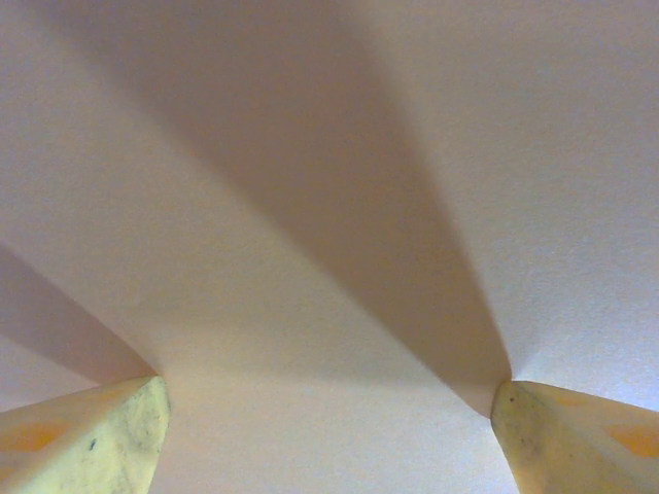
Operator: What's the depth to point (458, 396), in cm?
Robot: 9
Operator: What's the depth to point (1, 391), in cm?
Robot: 10
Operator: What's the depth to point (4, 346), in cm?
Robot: 9
